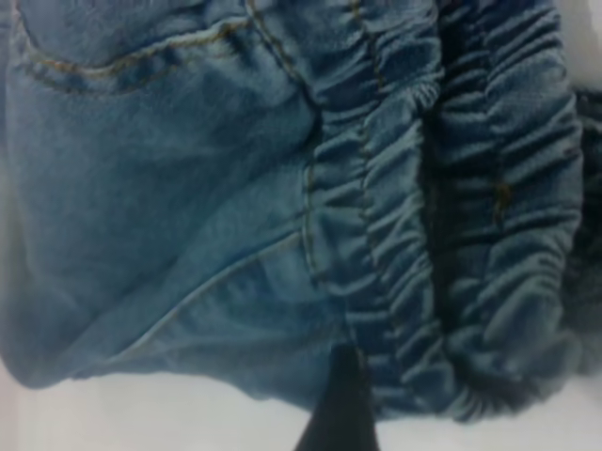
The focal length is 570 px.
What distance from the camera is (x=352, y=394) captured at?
0.336 ft

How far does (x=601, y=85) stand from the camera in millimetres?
143

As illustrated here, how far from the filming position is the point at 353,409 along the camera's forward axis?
3.83 inches

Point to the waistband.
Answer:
(470,216)
